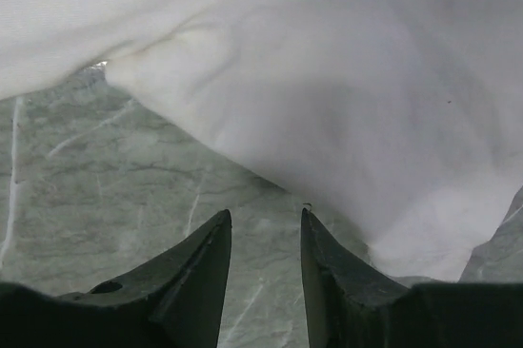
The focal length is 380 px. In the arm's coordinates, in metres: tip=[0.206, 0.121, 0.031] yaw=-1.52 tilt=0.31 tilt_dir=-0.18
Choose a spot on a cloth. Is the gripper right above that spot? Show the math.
Cloth: pixel (394, 84)
Where the gripper would land: (263, 186)
Gap right in the picture ≈ 0.052 m
Gap up in the picture ≈ 0.046 m
Picture right, in the arm's axes = (cos(yaw), sin(yaw)) = (cos(-1.52), sin(-1.52)) = (0.051, -0.999)
Picture up, in the arm's axes = (-sin(yaw), cos(yaw)) = (0.999, 0.051)
Move = gap right × picture right + gap up × picture up = 0.052 × (0.051, -0.999) + 0.046 × (0.999, 0.051) = (0.049, -0.050) m
New position = tip + move = (0.206, 0.121) + (0.049, -0.050) = (0.255, 0.071) m
Length of the move = √(0.049² + (-0.050)²) = 0.070 m
Lined up (within 0.02 m)? 0.070 ≥ 0.02, so no
